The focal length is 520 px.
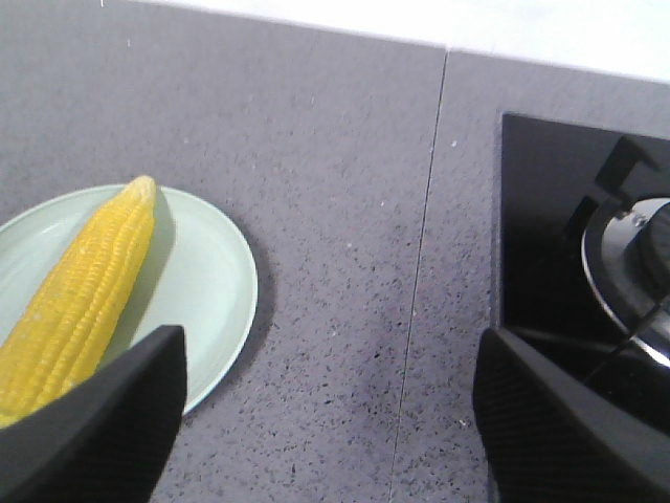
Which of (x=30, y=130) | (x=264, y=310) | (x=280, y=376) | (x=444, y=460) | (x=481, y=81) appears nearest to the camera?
(x=444, y=460)

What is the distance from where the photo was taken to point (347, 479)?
280mm

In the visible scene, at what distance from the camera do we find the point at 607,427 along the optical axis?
0.079 meters

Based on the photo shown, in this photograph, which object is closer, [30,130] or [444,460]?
[444,460]

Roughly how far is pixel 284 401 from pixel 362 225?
0.153 meters

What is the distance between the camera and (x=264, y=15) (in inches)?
23.88

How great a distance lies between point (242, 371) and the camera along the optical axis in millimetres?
319

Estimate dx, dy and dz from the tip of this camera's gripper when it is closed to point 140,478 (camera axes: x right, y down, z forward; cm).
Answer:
(-3.6, 1.4, -2.5)

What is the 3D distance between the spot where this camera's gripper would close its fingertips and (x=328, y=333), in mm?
220

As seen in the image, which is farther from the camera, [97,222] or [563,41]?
[563,41]

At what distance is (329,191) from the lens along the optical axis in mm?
429

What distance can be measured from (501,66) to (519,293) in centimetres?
29.5

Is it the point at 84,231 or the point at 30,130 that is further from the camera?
the point at 30,130

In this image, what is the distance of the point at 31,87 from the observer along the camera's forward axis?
20.21 inches

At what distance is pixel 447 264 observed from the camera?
0.382m

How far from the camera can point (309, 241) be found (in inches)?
15.50

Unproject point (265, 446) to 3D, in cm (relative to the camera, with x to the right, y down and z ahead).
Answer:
(-3.9, 11.8, 29.0)

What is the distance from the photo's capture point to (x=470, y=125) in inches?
19.50

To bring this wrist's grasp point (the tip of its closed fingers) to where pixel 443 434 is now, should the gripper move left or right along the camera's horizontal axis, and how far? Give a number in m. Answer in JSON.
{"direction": "right", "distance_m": 0.061}

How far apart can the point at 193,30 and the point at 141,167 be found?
0.221 metres

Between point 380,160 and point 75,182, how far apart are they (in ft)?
0.837

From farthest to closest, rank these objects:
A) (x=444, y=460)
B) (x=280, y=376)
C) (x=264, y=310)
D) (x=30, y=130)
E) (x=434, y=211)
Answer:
(x=30, y=130)
(x=434, y=211)
(x=264, y=310)
(x=280, y=376)
(x=444, y=460)

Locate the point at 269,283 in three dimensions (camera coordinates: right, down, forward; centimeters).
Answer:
(-4.7, 3.4, 36.8)

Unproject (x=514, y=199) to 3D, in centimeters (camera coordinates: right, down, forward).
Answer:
(14.8, -3.0, 43.3)

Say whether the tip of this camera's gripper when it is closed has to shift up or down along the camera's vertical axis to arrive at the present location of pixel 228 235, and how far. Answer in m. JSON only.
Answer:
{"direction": "up", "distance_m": 0.030}

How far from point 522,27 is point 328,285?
0.380 metres
